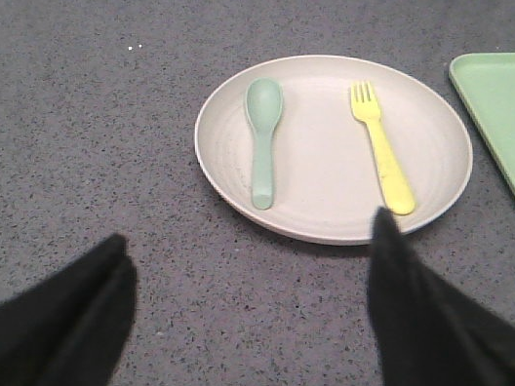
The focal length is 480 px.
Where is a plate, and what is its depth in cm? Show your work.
Position in the image: (327, 191)
Edges: (195, 150), (471, 150)
Span in the image = 471 - 195 = 276 px
True span ~ 21.9 cm
Distance from the camera = focal length * true span / span in the image = 480 * 21.9 / 276 = 38.1 cm
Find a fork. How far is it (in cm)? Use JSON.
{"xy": [396, 191], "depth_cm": 37.3}
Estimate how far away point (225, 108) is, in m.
0.434
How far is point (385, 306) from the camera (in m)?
0.100
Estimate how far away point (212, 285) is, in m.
0.327
